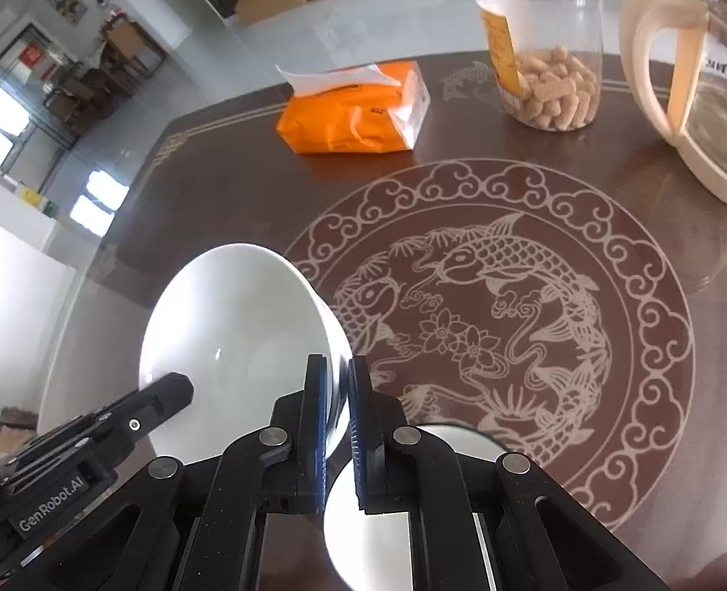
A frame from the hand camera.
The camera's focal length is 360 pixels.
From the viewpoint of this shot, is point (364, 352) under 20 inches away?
Yes.
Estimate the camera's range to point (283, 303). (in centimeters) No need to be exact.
15 centimeters.
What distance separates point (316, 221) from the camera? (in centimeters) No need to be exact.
34 centimeters.
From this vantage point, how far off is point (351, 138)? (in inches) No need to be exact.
13 inches.
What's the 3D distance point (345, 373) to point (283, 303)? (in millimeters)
46 millimeters.
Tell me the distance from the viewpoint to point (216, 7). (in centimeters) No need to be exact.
229 centimeters.
